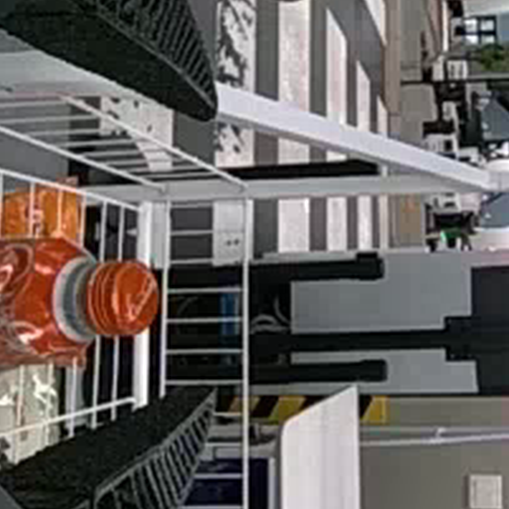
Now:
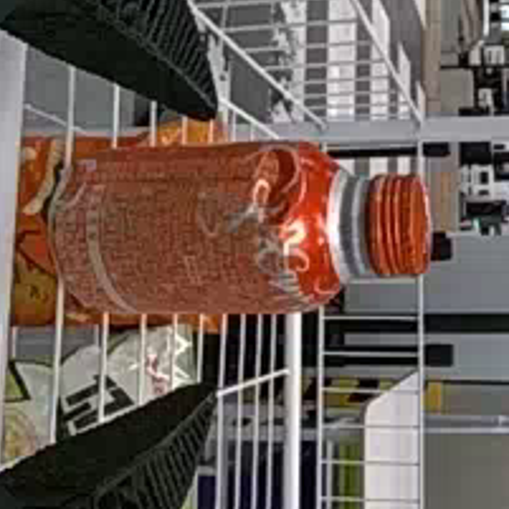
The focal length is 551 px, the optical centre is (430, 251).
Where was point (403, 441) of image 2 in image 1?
[332, 456]
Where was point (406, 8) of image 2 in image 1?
[364, 27]
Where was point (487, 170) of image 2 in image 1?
hidden
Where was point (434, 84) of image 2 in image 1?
[395, 100]
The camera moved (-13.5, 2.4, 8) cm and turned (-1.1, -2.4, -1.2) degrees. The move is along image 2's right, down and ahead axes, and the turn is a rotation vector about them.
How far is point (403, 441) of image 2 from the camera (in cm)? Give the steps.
Same point in image 1: (332, 456)
Lens distortion: small
Without the rotation = (332, 456) rotated by (1.1, 2.4, 1.2) degrees = (352, 441)
Disparity in x = 352 − 403 = -51 px
Pixels from centre = 352 − 430 = -78 px
Depth = (focal length × move right − pixels from centre × move ahead) / disparity = (551 × (-13.5) − (-78) × 8) / (-51) = (-7438.5 − (-624)) / (-51) = -6814.5 / (-51) = 133.6 cm
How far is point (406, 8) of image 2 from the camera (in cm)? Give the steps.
Same point in image 1: (364, 27)
Lens distortion: small
Without the rotation = (364, 27) rotated by (1.1, 2.4, 1.2) degrees = (392, 14)
Disparity in x = 392 − 406 = -14 px
Pixels from centre = 392 − 430 = -38 px
Depth = (focal length × move right − pixels from centre × move ahead) / disparity = (551 × (-13.5) − (-38) × 8) / (-14) = (-7438.5 − (-304)) / (-14) = -7134.5 / (-14) = 509.6 cm
